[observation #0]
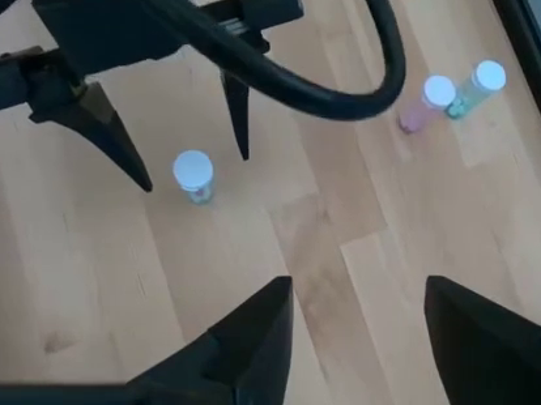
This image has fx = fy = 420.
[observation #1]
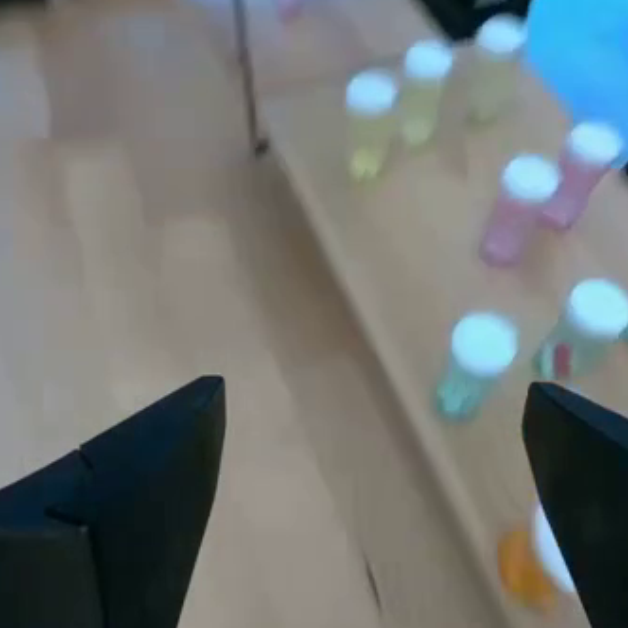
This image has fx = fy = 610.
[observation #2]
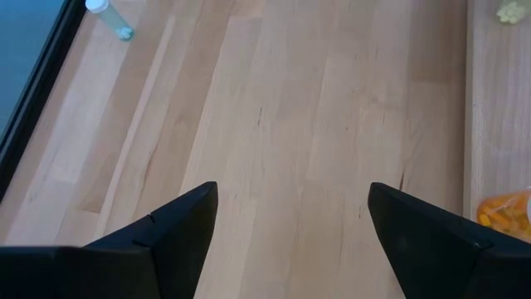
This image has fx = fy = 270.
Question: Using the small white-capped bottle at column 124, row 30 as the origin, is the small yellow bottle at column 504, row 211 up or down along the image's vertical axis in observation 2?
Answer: down

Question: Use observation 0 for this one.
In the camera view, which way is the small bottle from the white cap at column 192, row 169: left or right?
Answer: right

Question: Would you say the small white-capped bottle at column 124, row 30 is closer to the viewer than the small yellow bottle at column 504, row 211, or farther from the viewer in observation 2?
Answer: farther

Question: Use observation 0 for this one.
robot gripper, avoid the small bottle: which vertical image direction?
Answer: down

